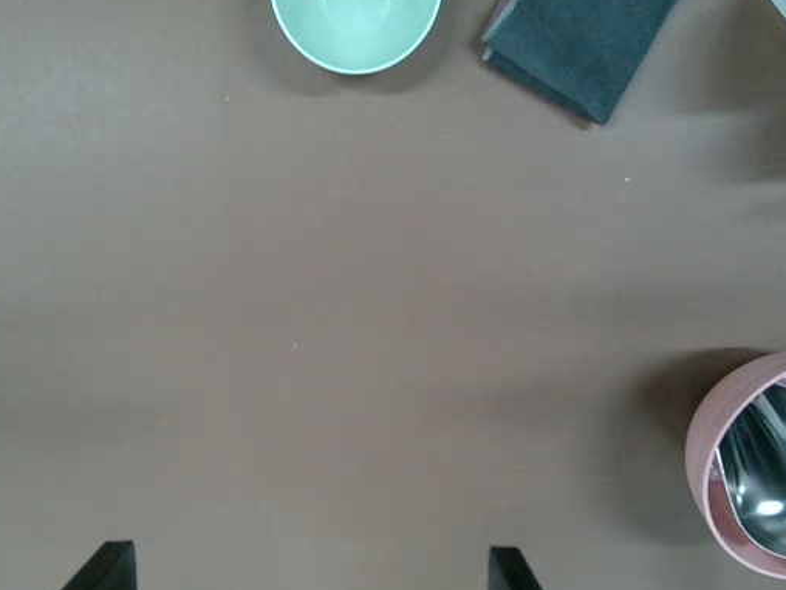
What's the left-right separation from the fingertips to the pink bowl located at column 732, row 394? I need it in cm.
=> 30.8 cm right.
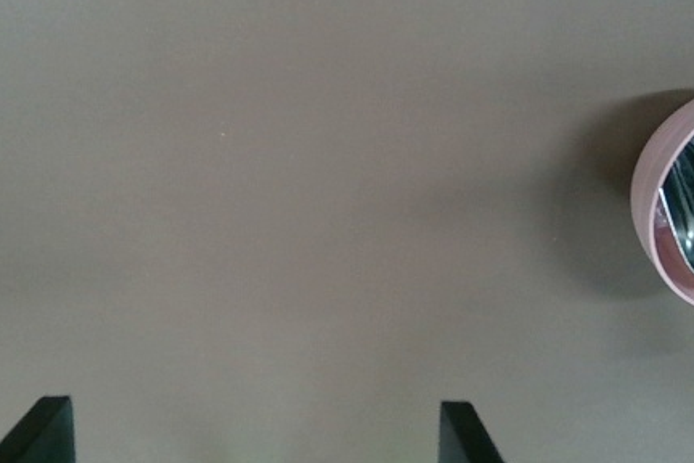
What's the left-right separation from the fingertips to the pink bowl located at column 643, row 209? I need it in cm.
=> 28.2 cm right.
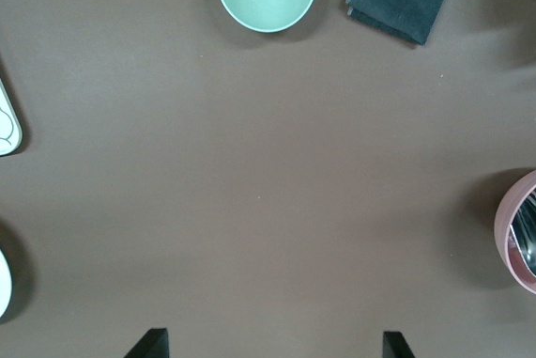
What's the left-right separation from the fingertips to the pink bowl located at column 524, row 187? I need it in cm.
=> 30.6 cm right.
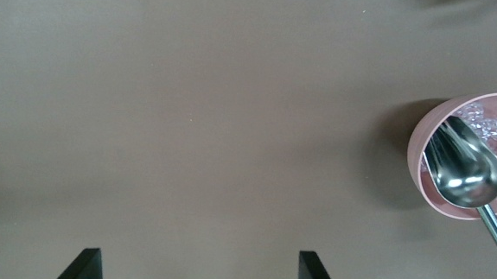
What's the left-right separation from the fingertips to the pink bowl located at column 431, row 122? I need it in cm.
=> 30.8 cm right.
